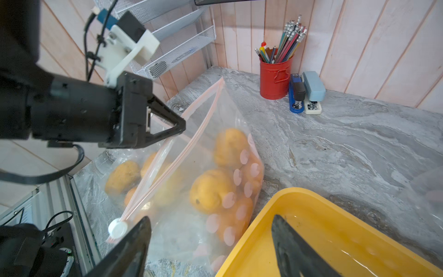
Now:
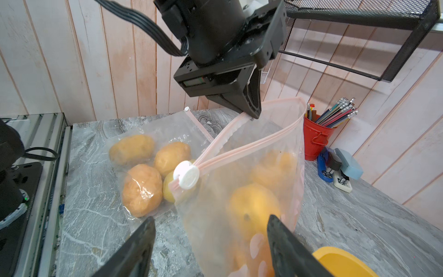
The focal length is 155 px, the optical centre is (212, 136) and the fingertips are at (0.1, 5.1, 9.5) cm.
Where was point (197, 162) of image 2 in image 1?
[123, 215]
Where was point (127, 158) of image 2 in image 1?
[120, 189]
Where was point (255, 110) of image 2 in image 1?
[176, 129]
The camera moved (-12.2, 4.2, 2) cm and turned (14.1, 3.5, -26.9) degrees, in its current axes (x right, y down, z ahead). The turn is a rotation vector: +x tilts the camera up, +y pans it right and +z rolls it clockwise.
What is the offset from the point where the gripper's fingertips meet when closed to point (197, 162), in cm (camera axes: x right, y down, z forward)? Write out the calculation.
In image 1: (123, 215)
Lens distortion: small
Without the rotation = (123, 215) rotated by (-14.1, -3.5, 26.9) degrees = (55, 210)
Shift in x = 55 - 197 = -142 px
Pixels from centre = 55 - 212 = -157 px
Depth = (focal length · move right - pixels from centre · move ahead) / shift = (155 · (-12.2) - (-157) · 2) / (-142) = (-1891 - (-314)) / (-142) = -1577 / (-142) = 11.1 cm
Right of the camera ≈ -1.1 cm
Down from the camera ≈ 1.7 cm
Offset = (right, down, depth) - fingertips = (-1.1, 1.7, 11.1) - (0.1, 5.1, 9.5) = (-1.2, -3.4, 1.6) cm
Is that point where the fingertips would close? no
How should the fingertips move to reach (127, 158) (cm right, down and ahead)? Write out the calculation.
In image 1: (120, 189)
Lens distortion: small
Without the rotation = (120, 189) rotated by (-14.1, -3.5, 26.9) degrees = (73, 179)
Shift in x = 73 - 127 = -54 px
Pixels from centre = 73 - 212 = -139 px
Depth = (focal length · move right - pixels from centre · move ahead) / shift = (155 · (-12.2) - (-139) · 2) / (-54) = (-1891 - (-278)) / (-54) = -1613 / (-54) = 29.9 cm
Right of the camera ≈ -16.4 cm
Down from the camera ≈ 4.0 cm
Offset = (right, down, depth) - fingertips = (-16.4, 4.0, 29.9) - (0.1, 5.1, 9.5) = (-16.5, -1.1, 20.4) cm
Is that point where the fingertips would close? no
